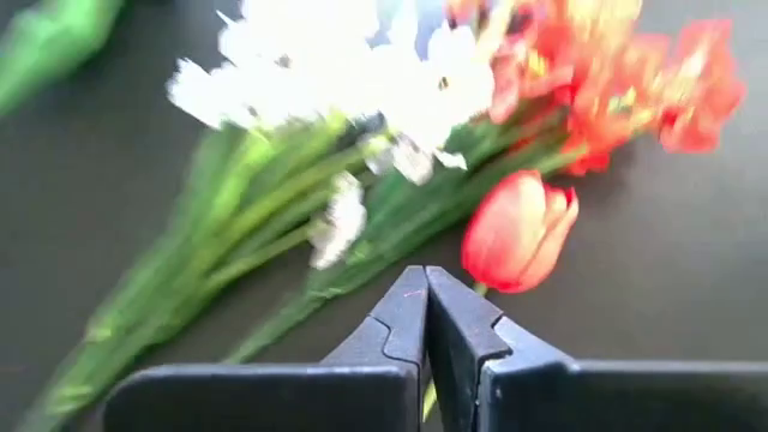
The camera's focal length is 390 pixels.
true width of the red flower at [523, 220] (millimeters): 33
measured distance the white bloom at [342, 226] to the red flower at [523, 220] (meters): 0.067
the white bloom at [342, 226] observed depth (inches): 5.9
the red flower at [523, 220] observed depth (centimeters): 13.3
